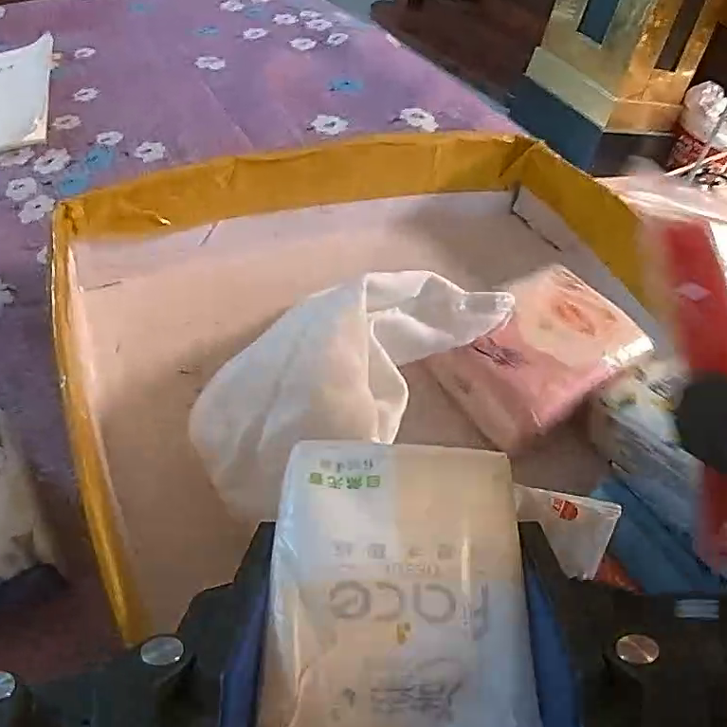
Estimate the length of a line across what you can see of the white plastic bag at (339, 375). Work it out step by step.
True size ≈ 9.1 cm
Edges: (206, 472), (460, 288)
Size in pixels = sqrt((460 - 206)^2 + (472 - 288)^2) = 314 px
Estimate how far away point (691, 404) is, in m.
0.116
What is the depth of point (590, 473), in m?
0.183
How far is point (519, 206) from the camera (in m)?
0.285
